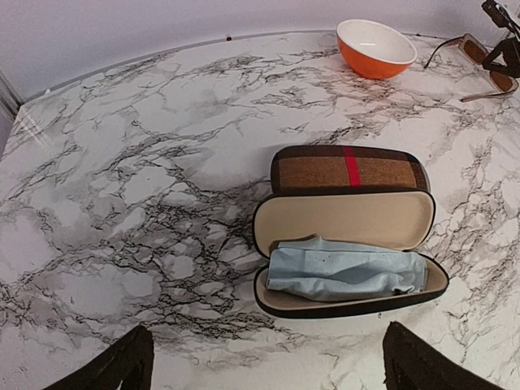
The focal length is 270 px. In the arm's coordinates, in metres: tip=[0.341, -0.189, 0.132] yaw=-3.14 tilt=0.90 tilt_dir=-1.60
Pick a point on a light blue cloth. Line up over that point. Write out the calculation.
Light blue cloth: at (320, 270)
Where the gripper would land: (263, 336)
Error right in the picture: about 0.046 m
Error up in the picture: about 0.051 m
Picture right, in the arm's axes = (cos(yaw), sin(yaw)) = (cos(-3.14), sin(-3.14)) = (-1.000, -0.002)
Picture up, in the arm's axes = (-sin(yaw), cos(yaw)) = (0.002, -1.000)
Move = error right * picture right + error up * picture up = 0.046 * (-1.000, -0.002) + 0.051 * (0.002, -1.000) = (-0.046, -0.051) m
Goal = tip + move = (0.341, -0.189) + (-0.046, -0.051) = (0.295, -0.240) m
Distance to move = sqrt((-0.046)^2 + (-0.051)^2) = 0.069 m
Lined up before the move (within 0.02 m)? 0.069 >= 0.02, so no
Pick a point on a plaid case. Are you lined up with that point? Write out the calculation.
Plaid case: at (305, 168)
Where the gripper would land: (263, 336)
Error right in the picture: about 0.036 m
Error up in the picture: about 0.133 m
Picture right, in the arm's axes = (cos(yaw), sin(yaw)) = (cos(-3.14), sin(-3.14)) = (-1.000, -0.002)
Picture up, in the arm's axes = (-sin(yaw), cos(yaw)) = (0.002, -1.000)
Move = error right * picture right + error up * picture up = 0.036 * (-1.000, -0.002) + 0.133 * (0.002, -1.000) = (-0.036, -0.133) m
Goal = tip + move = (0.341, -0.189) + (-0.036, -0.133) = (0.305, -0.322) m
Distance to move = sqrt((-0.036)^2 + (-0.133)^2) = 0.138 m
Lined up (within 0.02 m)? 0.138 >= 0.02, so no
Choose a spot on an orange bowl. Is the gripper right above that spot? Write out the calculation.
Orange bowl: at (376, 50)
Where the gripper would land: (263, 336)
Error right in the picture: about 0.174 m
Error up in the picture: about 0.366 m
Picture right, in the arm's axes = (cos(yaw), sin(yaw)) = (cos(-3.14), sin(-3.14)) = (-1.000, -0.002)
Picture up, in the arm's axes = (-sin(yaw), cos(yaw)) = (0.002, -1.000)
Move = error right * picture right + error up * picture up = 0.174 * (-1.000, -0.002) + 0.366 * (0.002, -1.000) = (-0.173, -0.366) m
Goal = tip + move = (0.341, -0.189) + (-0.173, -0.366) = (0.168, -0.555) m
Distance to move = sqrt((-0.173)^2 + (-0.366)^2) = 0.405 m
Lined up (within 0.02 m)? 0.405 >= 0.02, so no
